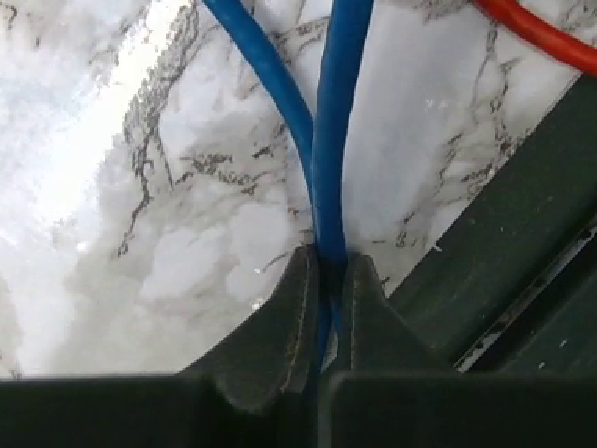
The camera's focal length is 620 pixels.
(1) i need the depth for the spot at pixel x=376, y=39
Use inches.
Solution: about 5.1 inches
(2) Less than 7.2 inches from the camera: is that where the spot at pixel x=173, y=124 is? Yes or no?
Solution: yes
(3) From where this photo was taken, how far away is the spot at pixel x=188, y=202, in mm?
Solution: about 148 millimeters
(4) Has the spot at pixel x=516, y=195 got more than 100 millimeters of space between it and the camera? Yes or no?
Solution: yes
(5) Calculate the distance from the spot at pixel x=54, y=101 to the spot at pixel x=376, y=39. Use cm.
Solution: about 7.2 centimeters
